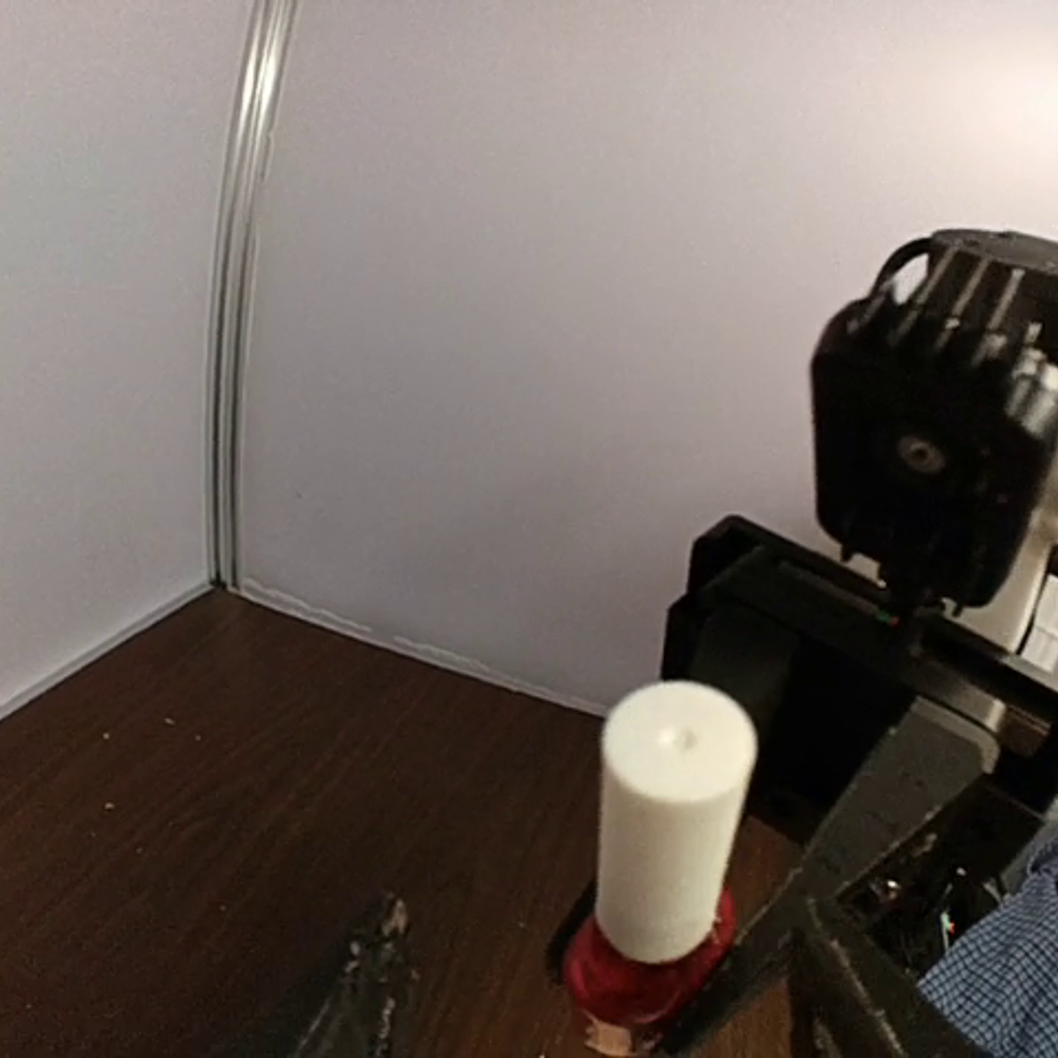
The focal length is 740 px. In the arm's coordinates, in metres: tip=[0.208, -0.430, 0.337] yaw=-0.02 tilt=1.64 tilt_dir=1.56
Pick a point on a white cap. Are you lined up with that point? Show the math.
White cap: at (679, 743)
Where the gripper would land, going straight down: (603, 936)
Offset right in the picture ≈ 0.001 m
Offset up in the picture ≈ -0.010 m (as if seen from straight overhead; perspective puts the point's pixel above the landing spot)
Picture right, in the arm's axes = (cos(yaw), sin(yaw)) = (cos(-0.02), sin(-0.02)) = (1.000, -0.020)
Picture up, in the arm's axes = (-sin(yaw), cos(yaw)) = (0.020, 1.000)
Move = offset right · picture right + offset up · picture up = 0.001 · (1.000, -0.020) + (-0.010) · (0.020, 1.000) = (0.001, -0.010) m
New position = tip + move = (0.208, -0.430) + (0.001, -0.010) = (0.209, -0.440) m
Distance to move = √(0.001² + (-0.010)²) = 0.010 m
Lined up (within 0.02 m)? 0.010 < 0.02, so yes
